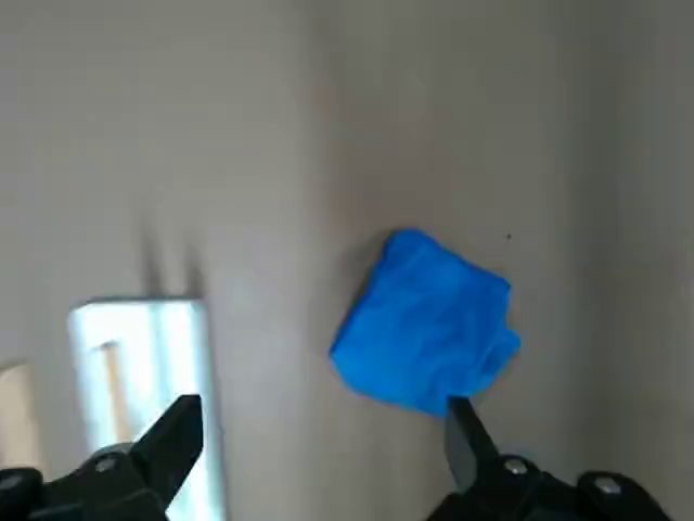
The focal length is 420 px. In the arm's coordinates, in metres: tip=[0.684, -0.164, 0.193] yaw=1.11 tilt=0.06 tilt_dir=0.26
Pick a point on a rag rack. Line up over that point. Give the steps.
Rag rack: at (153, 347)
Where the gripper would land: (333, 288)
Gap right in the image ≈ -0.150 m
Gap up in the image ≈ -0.047 m
Image right, in the arm's axes = (cos(yaw), sin(yaw)) = (cos(1.11), sin(1.11)) = (0.445, 0.896)
Image up, in the arm's axes = (-sin(yaw), cos(yaw)) = (-0.896, 0.445)
Move = gap right × image right + gap up × image up = -0.150 × (0.445, 0.896) + (-0.047) × (-0.896, 0.445) = (-0.025, -0.155) m
Goal = tip + move = (0.684, -0.164) + (-0.025, -0.155) = (0.659, -0.319) m
Distance to move = √((-0.025)² + (-0.155)²) = 0.157 m
Lined up already (within 0.02 m)? 0.157 ≥ 0.02, so no
